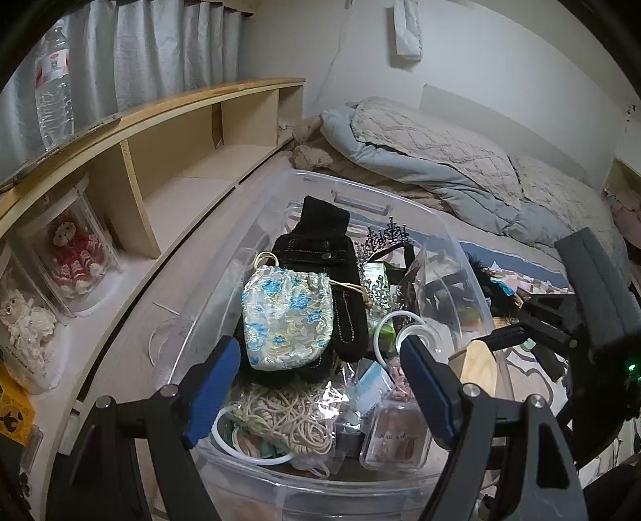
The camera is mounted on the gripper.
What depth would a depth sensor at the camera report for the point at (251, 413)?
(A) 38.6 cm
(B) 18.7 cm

B

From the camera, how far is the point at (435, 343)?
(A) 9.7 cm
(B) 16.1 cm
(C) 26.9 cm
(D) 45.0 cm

C

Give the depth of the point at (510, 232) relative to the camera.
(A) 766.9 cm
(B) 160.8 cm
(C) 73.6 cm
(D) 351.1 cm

C

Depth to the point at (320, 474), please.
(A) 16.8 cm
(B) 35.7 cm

A

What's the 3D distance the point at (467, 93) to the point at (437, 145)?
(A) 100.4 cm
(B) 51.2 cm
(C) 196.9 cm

B

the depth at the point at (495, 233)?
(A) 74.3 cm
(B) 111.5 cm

A

